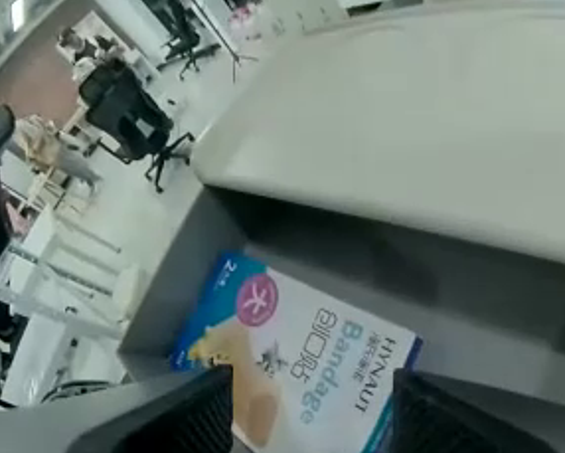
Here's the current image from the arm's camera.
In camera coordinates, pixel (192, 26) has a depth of 3.8m.
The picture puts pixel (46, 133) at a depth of 3.2m.
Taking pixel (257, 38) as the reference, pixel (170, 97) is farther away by 1.1m.
